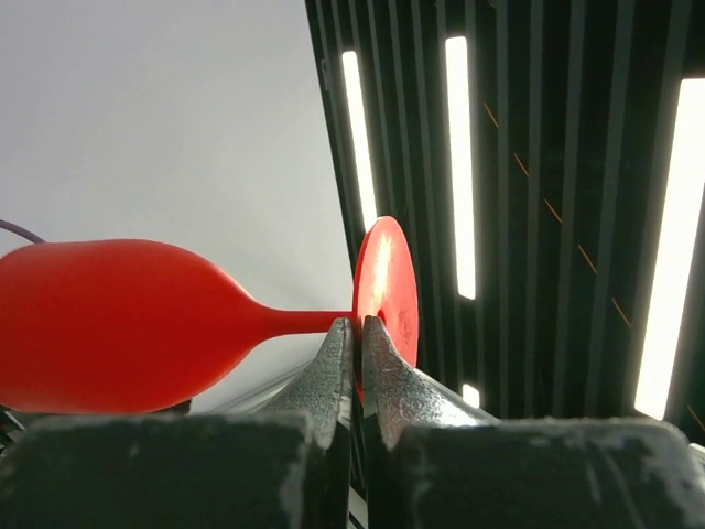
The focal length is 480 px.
The spot at (14, 231) has a depth from the camera of 23.9 inches.
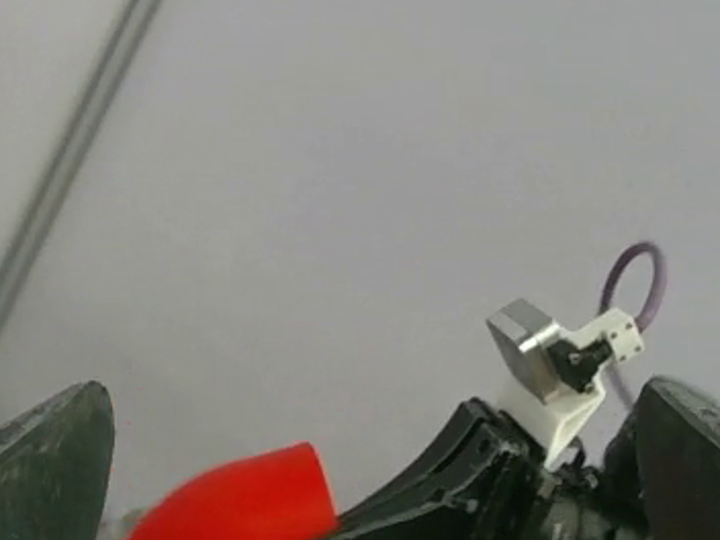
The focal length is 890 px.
The spot at (663, 113) has a depth from the camera of 30.9 inches.
